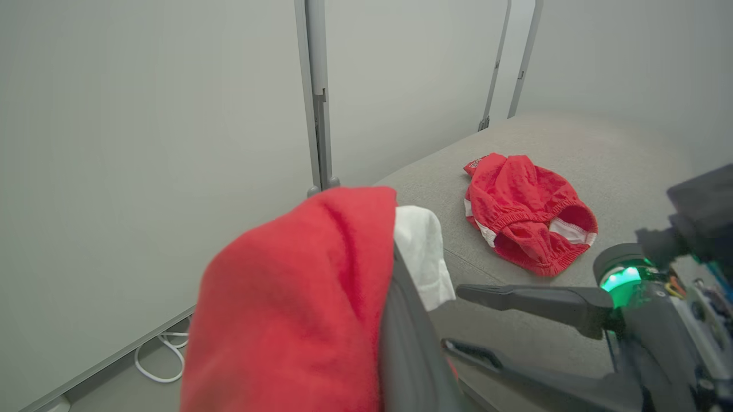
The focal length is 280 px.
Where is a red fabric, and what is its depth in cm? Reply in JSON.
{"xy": [520, 195], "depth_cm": 44.5}
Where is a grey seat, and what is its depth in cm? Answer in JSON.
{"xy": [617, 161], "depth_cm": 63.3}
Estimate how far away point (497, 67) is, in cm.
132.7
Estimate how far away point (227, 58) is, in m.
0.52
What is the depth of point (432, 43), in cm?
92.7
